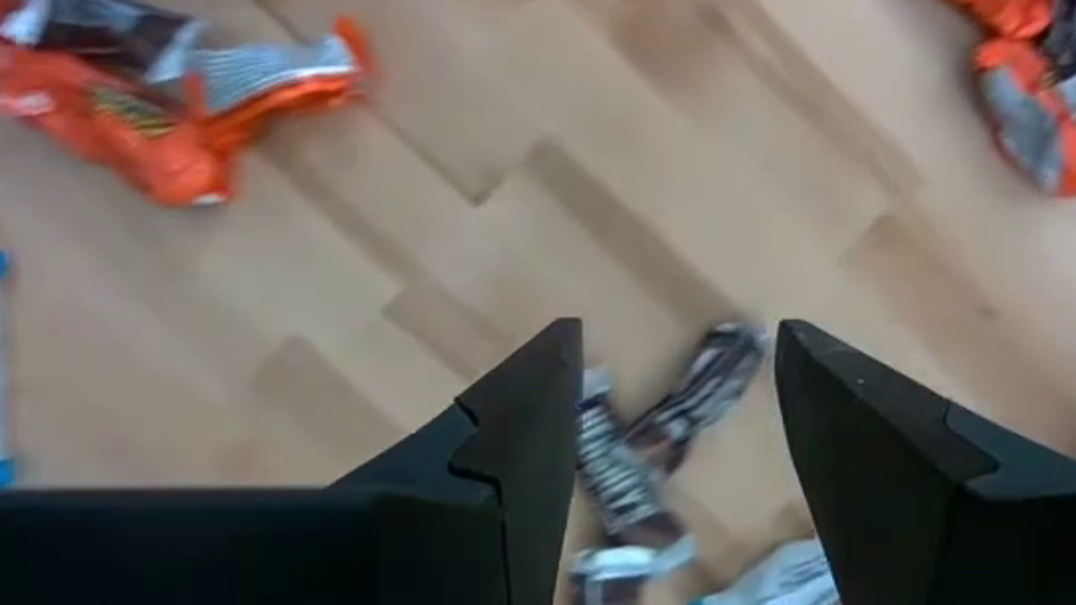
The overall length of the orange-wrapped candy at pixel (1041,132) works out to 2.9 inches.
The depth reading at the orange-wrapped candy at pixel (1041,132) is 10.6 inches.
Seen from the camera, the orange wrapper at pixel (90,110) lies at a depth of 9.5 inches.
